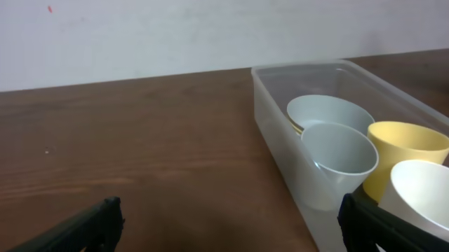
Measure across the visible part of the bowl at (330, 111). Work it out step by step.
True span ≈ 11.8 cm
Opposite edges: (286, 108), (372, 117)
Span in the image = √((372 - 286)² + (117 - 108)²) = 86 px
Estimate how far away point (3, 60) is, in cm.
49.4
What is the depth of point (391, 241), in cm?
6.1
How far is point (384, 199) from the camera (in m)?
0.205
